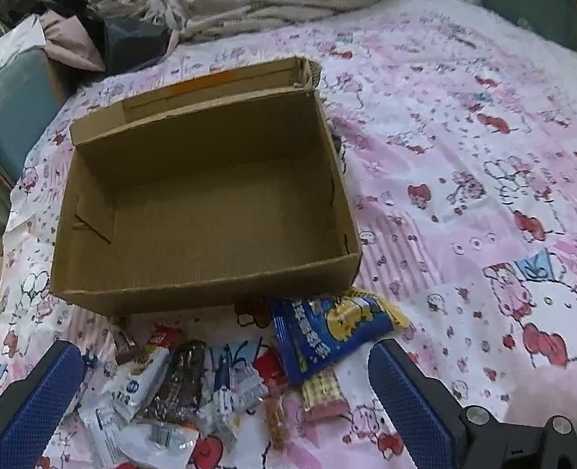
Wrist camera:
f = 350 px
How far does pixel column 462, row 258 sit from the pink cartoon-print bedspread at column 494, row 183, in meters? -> They're about 0.129 metres apart.
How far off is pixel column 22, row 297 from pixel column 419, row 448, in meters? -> Estimated: 0.509 metres.
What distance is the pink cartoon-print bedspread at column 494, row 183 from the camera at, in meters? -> Close to 0.376 metres.
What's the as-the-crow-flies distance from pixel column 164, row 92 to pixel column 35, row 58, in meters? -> Estimated: 0.572 metres.
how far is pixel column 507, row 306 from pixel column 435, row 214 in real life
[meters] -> Close to 0.132 metres.
